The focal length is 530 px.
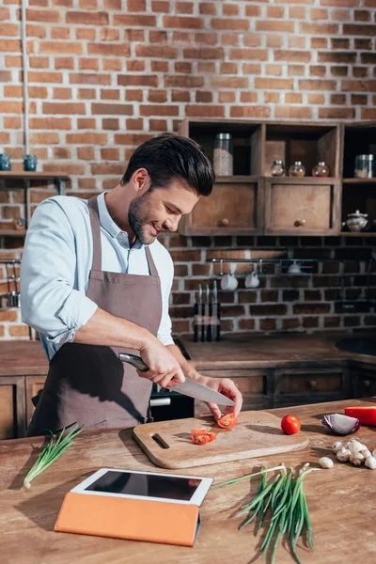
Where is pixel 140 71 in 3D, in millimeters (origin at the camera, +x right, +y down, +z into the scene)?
(-295, -1308, 3277)

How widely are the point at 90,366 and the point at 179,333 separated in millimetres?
1594

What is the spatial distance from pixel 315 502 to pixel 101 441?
63 cm

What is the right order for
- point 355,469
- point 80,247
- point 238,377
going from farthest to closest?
point 238,377
point 80,247
point 355,469

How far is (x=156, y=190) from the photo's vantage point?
1837 mm

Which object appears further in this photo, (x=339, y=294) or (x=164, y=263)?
(x=339, y=294)

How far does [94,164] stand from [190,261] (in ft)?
2.82

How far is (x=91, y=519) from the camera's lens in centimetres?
104

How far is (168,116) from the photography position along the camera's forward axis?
3.32 m

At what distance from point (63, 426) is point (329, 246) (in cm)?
236

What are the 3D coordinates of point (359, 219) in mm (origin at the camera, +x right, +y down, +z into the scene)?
(1058, -386, 3248)

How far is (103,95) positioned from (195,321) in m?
1.52

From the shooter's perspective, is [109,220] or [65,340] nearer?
[65,340]

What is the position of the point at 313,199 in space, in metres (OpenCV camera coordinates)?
(0.76, -0.50, 3.17)

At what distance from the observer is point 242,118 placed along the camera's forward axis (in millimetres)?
3334

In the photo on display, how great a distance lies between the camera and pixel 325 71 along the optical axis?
3461mm

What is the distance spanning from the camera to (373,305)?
11.9 ft

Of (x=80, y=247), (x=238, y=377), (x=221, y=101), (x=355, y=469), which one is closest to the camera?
(x=355, y=469)

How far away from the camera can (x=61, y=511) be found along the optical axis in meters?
1.05

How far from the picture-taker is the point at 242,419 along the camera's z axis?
65.9 inches

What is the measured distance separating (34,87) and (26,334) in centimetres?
151

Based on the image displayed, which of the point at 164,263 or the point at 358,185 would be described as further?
the point at 358,185

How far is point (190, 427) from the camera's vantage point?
1.58 m
